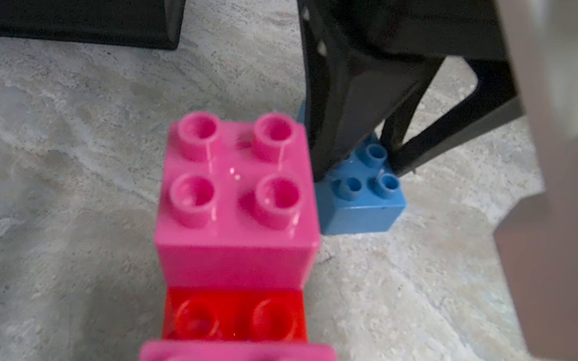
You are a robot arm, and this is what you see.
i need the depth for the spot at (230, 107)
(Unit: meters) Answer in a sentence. From the viewpoint of this photo, the spot at (230, 107) is 0.191 meters away.
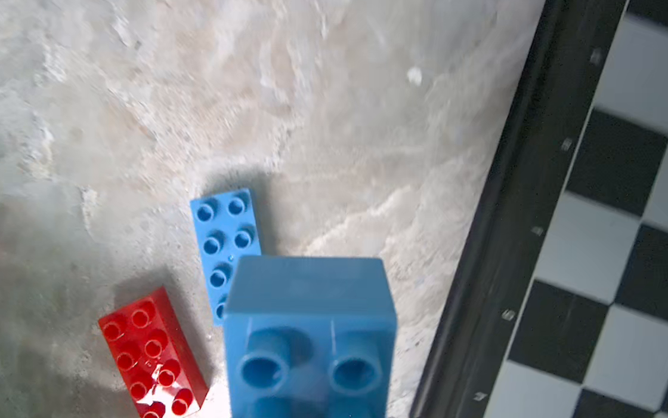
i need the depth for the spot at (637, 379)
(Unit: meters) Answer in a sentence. From the viewpoint of this photo, the spot at (637, 379) is 0.205 meters away.
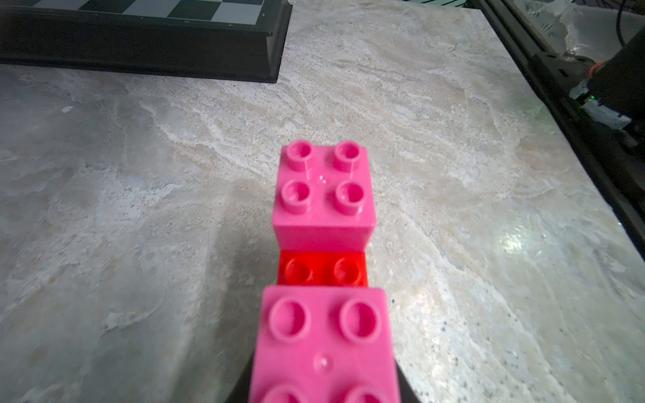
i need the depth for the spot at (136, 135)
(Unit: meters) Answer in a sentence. From the viewpoint of this photo, the spot at (136, 135) is 0.182 meters away.
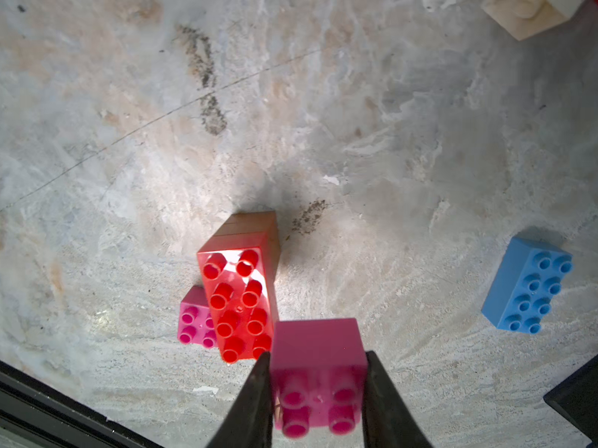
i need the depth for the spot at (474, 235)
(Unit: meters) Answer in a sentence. From the viewpoint of this photo, the spot at (474, 235) is 0.179 meters away.
